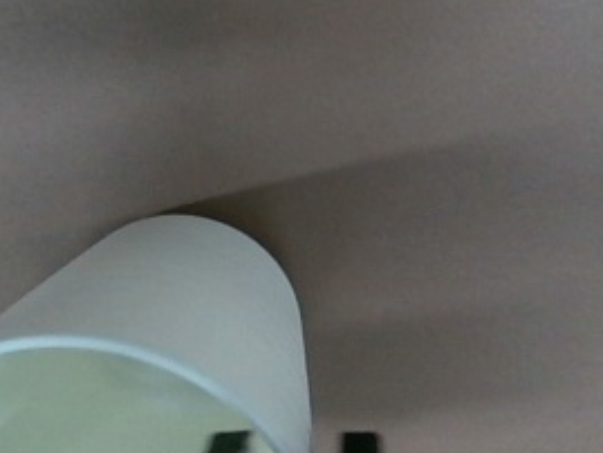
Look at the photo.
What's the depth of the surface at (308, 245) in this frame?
~20.9 centimeters
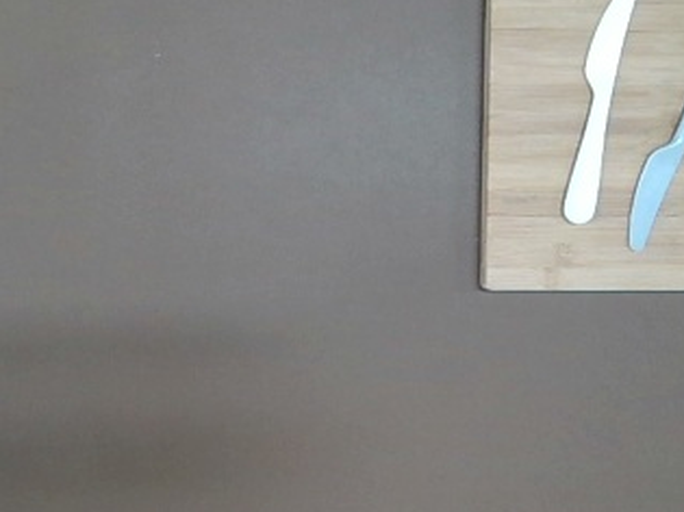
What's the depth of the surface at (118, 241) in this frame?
~61.5 centimeters
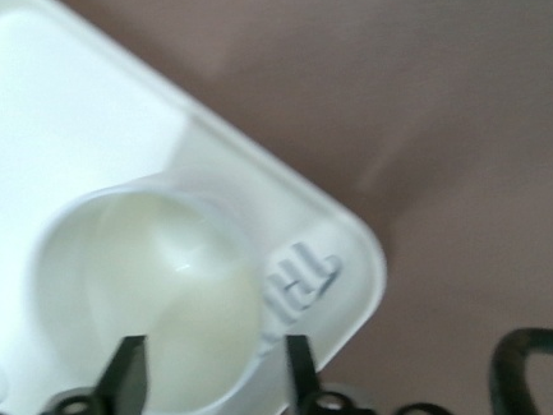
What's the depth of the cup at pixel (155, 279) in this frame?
~21.4 centimeters
